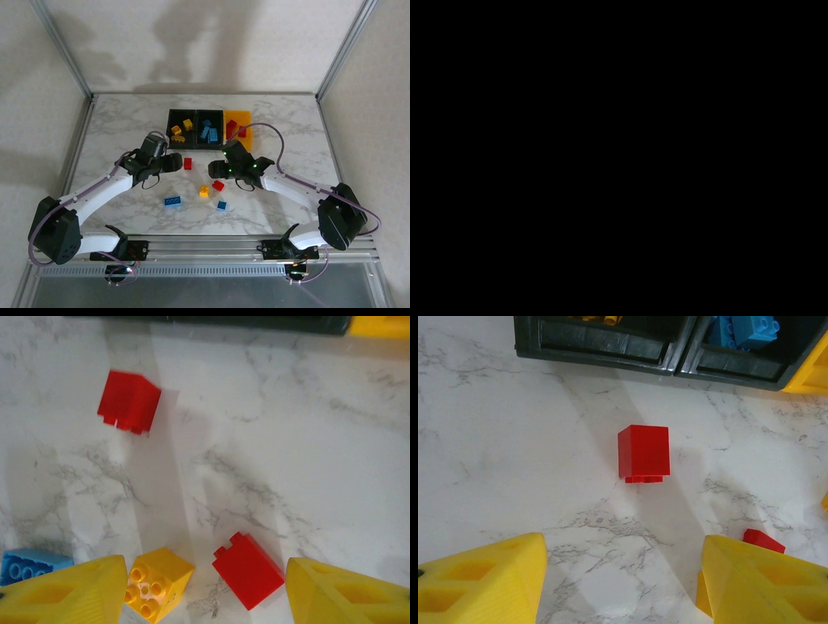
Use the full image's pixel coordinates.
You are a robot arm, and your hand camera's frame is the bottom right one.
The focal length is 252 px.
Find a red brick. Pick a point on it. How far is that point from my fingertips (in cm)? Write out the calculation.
Where the fingertips would meet: pixel (624, 547), depth ~ 9.5 cm
Red brick: pixel (643, 452), depth ~ 18.8 cm
Ahead = object depth - fingertip depth = 18.8 - 9.5 = 9.3 cm
Right of the fingertips ~ 1.5 cm
Down from the fingertips ~ -4.2 cm
Straight-line distance = sqrt(ahead**2 + right**2 + down**2) = sqrt(9.3**2 + 1.5**2 + (-4.2)**2) = 10.3 cm
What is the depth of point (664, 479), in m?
0.226
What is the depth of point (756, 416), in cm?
26.9
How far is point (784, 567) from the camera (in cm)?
6.9
